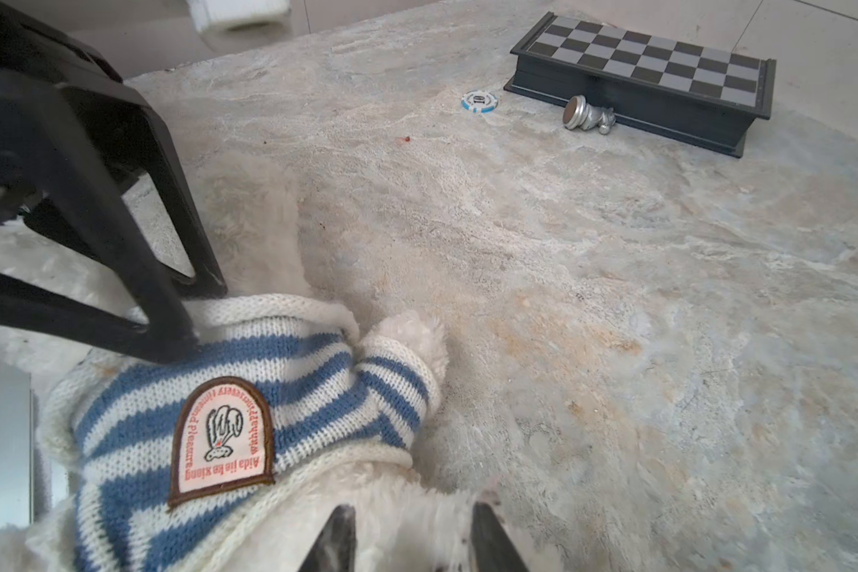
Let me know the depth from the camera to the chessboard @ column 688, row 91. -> Approximately 37.3 centimeters
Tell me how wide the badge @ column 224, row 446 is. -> Approximately 3.4 centimeters
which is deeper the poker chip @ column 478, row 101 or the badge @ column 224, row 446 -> The poker chip
